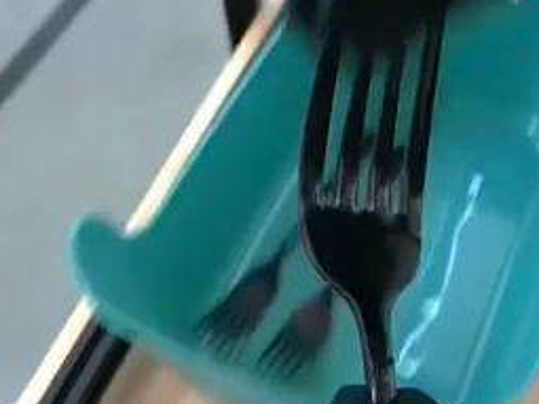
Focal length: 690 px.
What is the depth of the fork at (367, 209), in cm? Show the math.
Physical size ≈ 2.0 cm
Edge pixels: (300, 203), (420, 215)
Apparent size = √((420 − 300)² + (215 − 203)²) = 121 px
Distance from the camera = focal length × physical size ÷ apparent size = 690 × 2.0 ÷ 121 = 11.4 cm
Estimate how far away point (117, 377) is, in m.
0.364
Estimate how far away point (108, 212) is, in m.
1.470
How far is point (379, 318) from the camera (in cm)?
11.0
